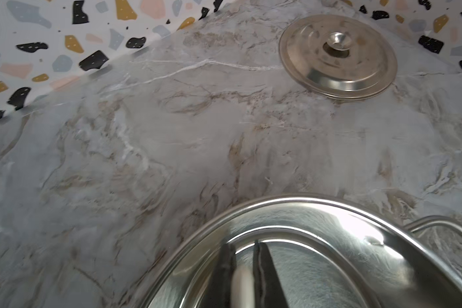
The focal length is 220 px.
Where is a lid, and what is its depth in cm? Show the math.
Position in the image: (336, 55)
Edge pixels: (282, 35), (394, 78)
Apparent span = √((394 - 282)² + (78 - 35)²) = 120 px
Physical span ≈ 25.9 cm
Distance from the camera = focal length × physical span / apparent span = 220 × 25.9 / 120 = 47.5 cm
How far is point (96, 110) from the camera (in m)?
0.42
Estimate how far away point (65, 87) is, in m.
0.45
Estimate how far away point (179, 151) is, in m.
0.38
